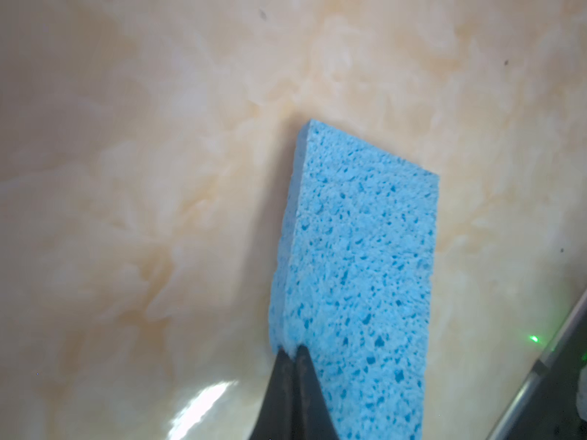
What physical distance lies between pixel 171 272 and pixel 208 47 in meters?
0.090

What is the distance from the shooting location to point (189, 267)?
0.104m

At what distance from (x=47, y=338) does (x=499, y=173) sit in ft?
0.776

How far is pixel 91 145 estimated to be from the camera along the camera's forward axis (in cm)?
9.4

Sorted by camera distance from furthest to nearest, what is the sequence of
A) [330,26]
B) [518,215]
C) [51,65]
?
[518,215] > [330,26] > [51,65]

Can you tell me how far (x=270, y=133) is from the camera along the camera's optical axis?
11.4cm

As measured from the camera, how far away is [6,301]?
0.087m

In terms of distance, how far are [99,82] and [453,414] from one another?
239 millimetres

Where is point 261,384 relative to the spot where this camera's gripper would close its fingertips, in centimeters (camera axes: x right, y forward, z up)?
(-1.3, 1.8, -1.9)

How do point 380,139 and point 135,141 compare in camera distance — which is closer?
point 135,141

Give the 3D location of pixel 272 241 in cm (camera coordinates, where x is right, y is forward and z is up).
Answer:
(-1.0, 11.4, -0.9)

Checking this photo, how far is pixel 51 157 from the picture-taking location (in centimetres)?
9.1

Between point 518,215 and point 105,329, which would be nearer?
point 105,329

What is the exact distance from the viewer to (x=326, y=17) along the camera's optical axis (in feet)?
0.394

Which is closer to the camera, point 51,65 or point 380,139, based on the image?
point 51,65

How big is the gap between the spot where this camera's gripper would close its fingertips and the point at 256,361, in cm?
2.5

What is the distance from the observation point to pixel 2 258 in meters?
0.087

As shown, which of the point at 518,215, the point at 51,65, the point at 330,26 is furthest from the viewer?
the point at 518,215

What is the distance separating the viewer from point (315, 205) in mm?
102

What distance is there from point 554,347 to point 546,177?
10.7cm

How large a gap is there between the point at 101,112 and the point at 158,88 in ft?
0.074

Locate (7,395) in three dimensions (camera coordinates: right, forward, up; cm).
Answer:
(-10.3, 8.7, -5.9)

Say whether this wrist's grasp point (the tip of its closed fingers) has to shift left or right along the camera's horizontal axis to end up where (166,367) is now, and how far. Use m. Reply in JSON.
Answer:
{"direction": "left", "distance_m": 0.051}

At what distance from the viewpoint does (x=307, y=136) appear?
105 millimetres

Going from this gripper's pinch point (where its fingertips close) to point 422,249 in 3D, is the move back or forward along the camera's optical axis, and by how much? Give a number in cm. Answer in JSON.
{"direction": "forward", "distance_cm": 2.4}

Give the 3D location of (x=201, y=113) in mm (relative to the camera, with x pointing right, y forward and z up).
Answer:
(-39, 105, 43)

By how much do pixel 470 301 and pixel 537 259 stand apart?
59 mm
